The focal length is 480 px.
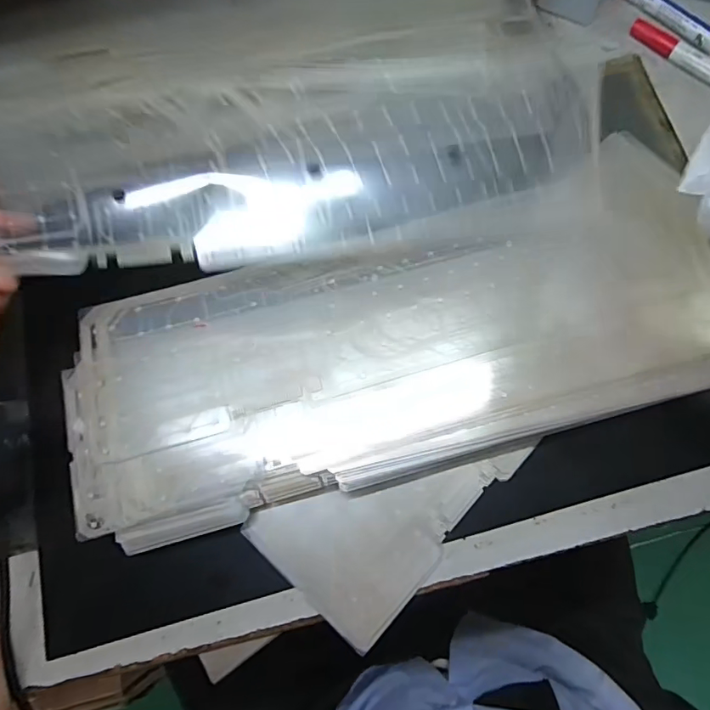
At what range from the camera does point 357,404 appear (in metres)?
0.31

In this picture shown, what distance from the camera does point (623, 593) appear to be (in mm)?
531

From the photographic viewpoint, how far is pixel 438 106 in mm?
314

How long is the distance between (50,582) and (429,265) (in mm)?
327

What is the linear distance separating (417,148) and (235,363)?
18.8cm

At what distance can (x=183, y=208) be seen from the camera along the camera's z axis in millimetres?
325

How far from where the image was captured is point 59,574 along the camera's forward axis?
1.100 feet

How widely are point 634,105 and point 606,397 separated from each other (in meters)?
0.28

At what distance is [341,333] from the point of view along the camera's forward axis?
0.33 m

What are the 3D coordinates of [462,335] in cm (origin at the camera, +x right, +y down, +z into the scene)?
(7.4, -1.4, 31.9)

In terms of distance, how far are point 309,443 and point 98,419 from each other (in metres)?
0.14

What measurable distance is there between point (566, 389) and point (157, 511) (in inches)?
10.64

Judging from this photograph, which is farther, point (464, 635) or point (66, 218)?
point (464, 635)

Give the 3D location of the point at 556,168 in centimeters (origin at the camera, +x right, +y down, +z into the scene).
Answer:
(14.1, -12.9, 32.3)

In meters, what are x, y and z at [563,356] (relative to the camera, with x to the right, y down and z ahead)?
(0.141, 0.001, 0.311)

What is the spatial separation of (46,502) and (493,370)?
309 millimetres

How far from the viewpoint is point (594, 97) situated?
312 mm

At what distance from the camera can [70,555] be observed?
33.7 centimetres

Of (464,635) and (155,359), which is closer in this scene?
(155,359)

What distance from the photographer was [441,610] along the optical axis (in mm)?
484

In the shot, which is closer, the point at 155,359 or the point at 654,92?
the point at 155,359
